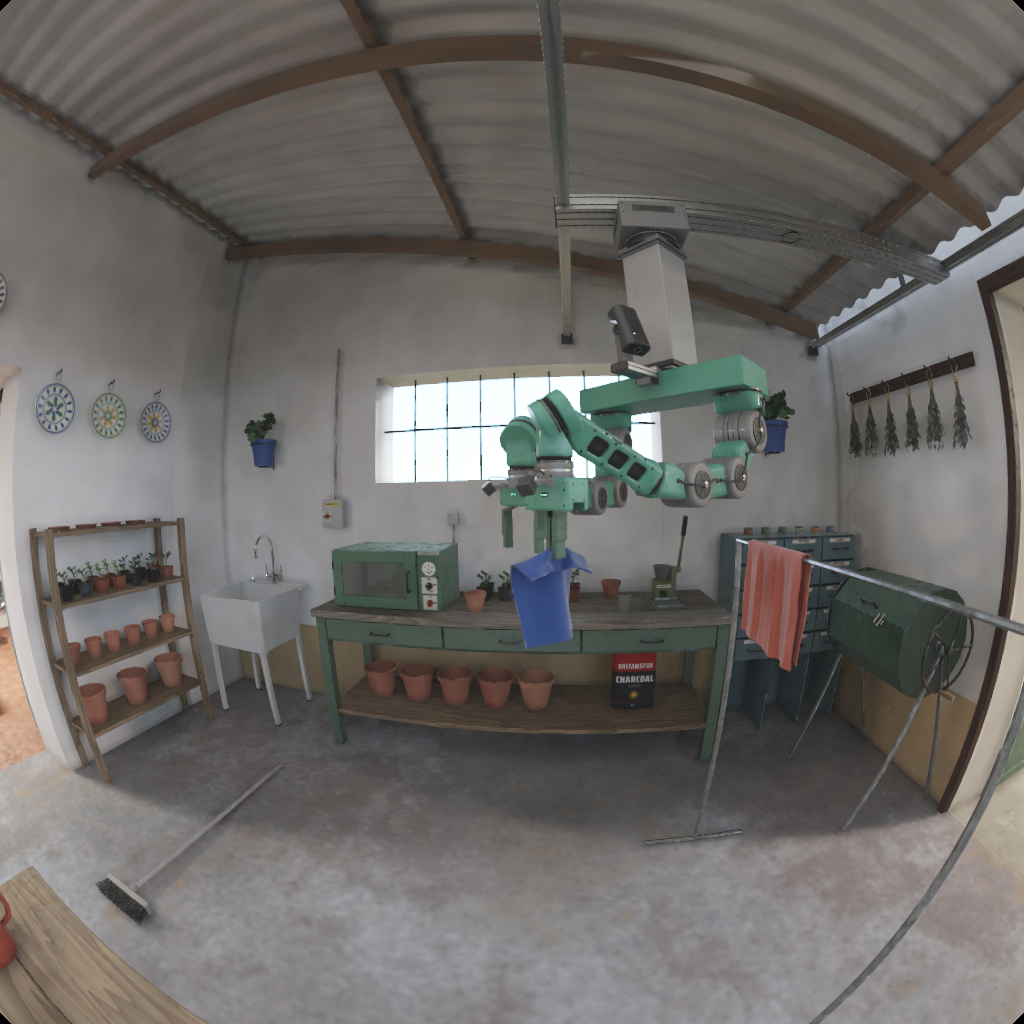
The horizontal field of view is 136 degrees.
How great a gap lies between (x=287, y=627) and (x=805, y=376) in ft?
12.535

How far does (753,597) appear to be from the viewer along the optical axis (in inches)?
43.85

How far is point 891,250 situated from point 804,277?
79.3 centimetres

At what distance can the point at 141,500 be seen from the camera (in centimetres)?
205.5

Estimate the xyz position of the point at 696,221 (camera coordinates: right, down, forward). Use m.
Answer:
(0.634, -0.999, 1.156)

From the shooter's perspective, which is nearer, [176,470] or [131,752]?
[131,752]

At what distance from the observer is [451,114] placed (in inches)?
48.83

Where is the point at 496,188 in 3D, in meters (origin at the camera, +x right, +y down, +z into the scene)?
(-0.080, -1.668, 1.792)

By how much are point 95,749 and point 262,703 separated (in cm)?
137.9

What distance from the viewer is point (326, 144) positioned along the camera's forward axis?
4.772 feet

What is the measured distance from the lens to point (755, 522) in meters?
2.405

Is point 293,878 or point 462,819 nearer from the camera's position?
point 293,878

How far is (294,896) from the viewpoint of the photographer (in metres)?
1.006

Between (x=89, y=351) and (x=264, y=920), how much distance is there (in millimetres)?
2934

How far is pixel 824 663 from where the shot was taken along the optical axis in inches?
87.29

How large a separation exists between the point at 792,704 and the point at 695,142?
10.022 ft

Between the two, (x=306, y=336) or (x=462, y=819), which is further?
(x=306, y=336)

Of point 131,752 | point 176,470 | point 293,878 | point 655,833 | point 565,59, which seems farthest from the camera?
point 176,470

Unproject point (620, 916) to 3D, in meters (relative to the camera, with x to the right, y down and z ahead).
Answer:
(0.379, 1.415, 1.004)

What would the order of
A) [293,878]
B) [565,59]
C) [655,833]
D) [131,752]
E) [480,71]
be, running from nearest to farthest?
[565,59]
[480,71]
[293,878]
[655,833]
[131,752]

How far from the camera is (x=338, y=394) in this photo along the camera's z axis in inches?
106.82

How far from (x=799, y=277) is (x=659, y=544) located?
1793 millimetres

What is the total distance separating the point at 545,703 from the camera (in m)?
2.275
